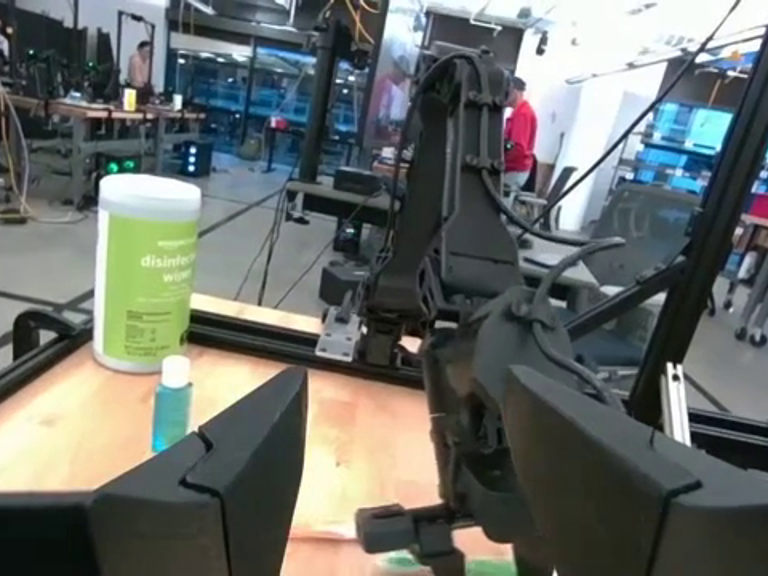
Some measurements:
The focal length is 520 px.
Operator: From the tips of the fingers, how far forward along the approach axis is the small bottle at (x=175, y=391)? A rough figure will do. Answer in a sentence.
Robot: Only counting the approach direction, the small bottle at (x=175, y=391) is forward of the fingertip plane by 30 cm.
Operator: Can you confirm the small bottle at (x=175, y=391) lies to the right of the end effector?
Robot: No
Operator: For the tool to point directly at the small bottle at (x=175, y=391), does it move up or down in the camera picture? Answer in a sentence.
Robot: To be aimed dead at the small bottle at (x=175, y=391), I should move in my camera view down.
